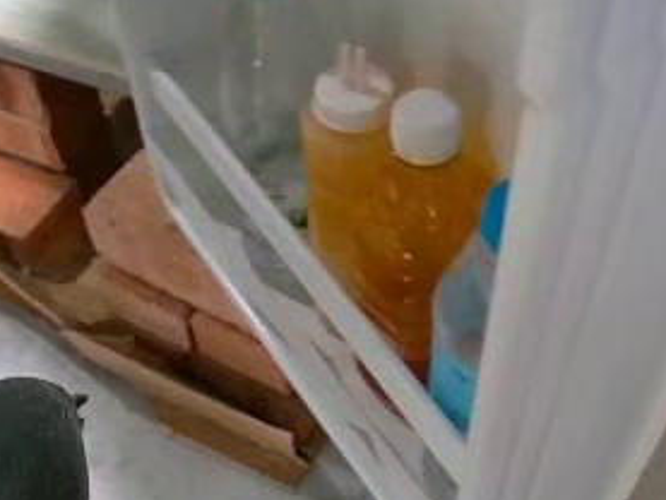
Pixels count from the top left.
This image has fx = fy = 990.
A gripper closing on the white cap at (426, 116) needs an opening of about 30 mm.
From where the picture was taken, the white cap at (426, 116) is about 405 mm away.
